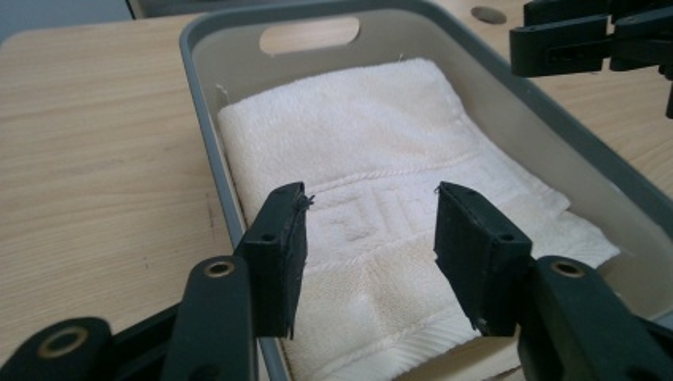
Operator: Tell me the distance from the camera to the point at 661,177.
Robot: Around 11.8 inches
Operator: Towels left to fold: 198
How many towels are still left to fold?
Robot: 198 towels
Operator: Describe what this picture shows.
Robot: A black robot gripper is held over a gray-rimmed plastic bin with a folded cream-white towel in it, on a light wood-look table.
Operator: Could you figure out which of the folded white towel near 381,159 and the point at 453,113 is farther away?
Robot: The point at 453,113
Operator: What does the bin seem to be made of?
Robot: Plastic
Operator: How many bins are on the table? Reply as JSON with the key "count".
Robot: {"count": 1}
